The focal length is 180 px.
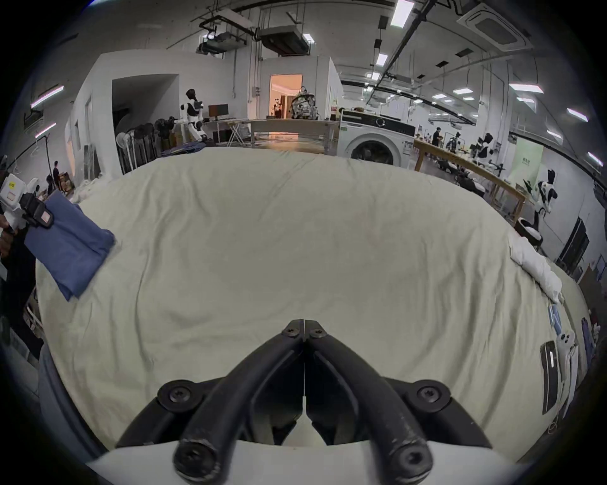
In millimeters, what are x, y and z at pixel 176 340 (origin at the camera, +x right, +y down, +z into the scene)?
(-139, 107, 146)

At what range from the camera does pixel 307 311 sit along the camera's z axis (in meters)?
0.197

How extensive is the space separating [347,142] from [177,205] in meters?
1.285

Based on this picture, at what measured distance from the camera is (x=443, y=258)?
10.58 inches

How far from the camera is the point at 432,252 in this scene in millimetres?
281

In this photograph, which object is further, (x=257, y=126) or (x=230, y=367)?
(x=257, y=126)

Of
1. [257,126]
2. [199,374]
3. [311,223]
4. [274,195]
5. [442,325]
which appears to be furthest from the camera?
[257,126]

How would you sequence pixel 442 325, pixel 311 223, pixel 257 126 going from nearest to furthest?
pixel 442 325, pixel 311 223, pixel 257 126

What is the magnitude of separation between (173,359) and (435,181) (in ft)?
3.360

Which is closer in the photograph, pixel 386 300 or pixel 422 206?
pixel 386 300

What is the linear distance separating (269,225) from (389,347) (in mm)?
261

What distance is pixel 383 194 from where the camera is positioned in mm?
455

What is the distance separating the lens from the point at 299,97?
1.286 meters

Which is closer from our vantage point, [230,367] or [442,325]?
[230,367]

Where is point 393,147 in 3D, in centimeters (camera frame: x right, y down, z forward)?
(69.5, -73.4, 114.7)

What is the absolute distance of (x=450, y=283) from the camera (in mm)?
226

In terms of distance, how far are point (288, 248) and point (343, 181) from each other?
336 mm

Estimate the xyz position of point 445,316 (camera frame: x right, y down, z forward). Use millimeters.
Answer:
(197, 102, 183)

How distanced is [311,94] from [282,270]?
1.718m

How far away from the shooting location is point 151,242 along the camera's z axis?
0.252m

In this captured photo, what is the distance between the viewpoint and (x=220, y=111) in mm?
4003

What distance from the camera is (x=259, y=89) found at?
460.8 centimetres

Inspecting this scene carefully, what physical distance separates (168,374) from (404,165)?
163.5 cm
